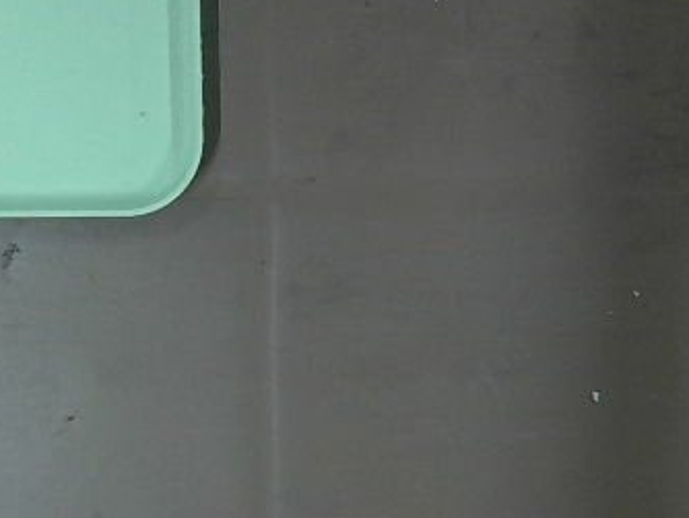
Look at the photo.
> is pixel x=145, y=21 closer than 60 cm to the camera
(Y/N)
Y.
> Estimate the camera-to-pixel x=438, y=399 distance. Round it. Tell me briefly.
Close to 46 cm.
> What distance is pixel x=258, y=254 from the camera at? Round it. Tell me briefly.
It's 44 cm away.
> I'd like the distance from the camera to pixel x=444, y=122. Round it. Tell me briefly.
Its depth is about 44 cm.
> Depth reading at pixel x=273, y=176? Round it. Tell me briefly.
Somewhere near 43 cm.
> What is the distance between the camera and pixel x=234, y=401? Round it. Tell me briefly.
Looks like 45 cm.
